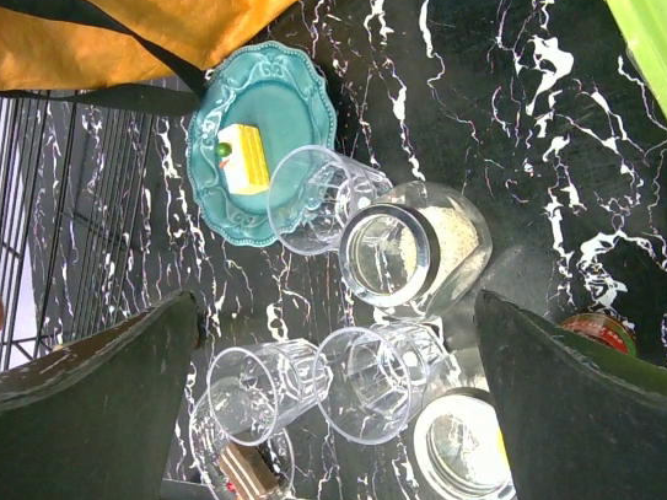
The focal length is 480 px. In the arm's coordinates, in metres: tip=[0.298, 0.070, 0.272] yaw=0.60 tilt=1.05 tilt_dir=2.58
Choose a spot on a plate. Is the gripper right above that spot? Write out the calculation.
Plate: at (268, 86)
Going straight down, the gripper lands at: (537, 280)
Error right in the picture: about -0.251 m
Error up in the picture: about 0.197 m
Picture right, in the arm's axes = (cos(yaw), sin(yaw)) = (cos(0.60), sin(0.60)) = (0.825, 0.565)
Picture up, in the arm's axes = (-sin(yaw), cos(yaw)) = (-0.565, 0.825)
Move = error right * picture right + error up * picture up = -0.251 * (0.825, 0.565) + 0.197 * (-0.565, 0.825) = (-0.318, 0.021) m
New position = tip + move = (0.298, 0.070) + (-0.318, 0.021) = (-0.020, 0.091) m
Distance to move = sqrt((-0.318)^2 + 0.021^2) = 0.319 m
Lined up (within 0.02 m)? 0.319 >= 0.02, so no
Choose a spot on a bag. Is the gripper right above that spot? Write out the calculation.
Bag: at (49, 15)
Going straight down, the gripper lands at: (537, 280)
Error right in the picture: about -0.294 m
Error up in the picture: about 0.205 m
Picture right, in the arm's axes = (cos(yaw), sin(yaw)) = (cos(0.60), sin(0.60)) = (0.825, 0.565)
Picture up, in the arm's axes = (-sin(yaw), cos(yaw)) = (-0.565, 0.825)
Move = error right * picture right + error up * picture up = -0.294 * (0.825, 0.565) + 0.205 * (-0.565, 0.825) = (-0.358, 0.003) m
New position = tip + move = (0.298, 0.070) + (-0.358, 0.003) = (-0.060, 0.073) m
Distance to move = sqrt((-0.358)^2 + 0.003^2) = 0.358 m
Lined up (within 0.02 m)? 0.358 >= 0.02, so no
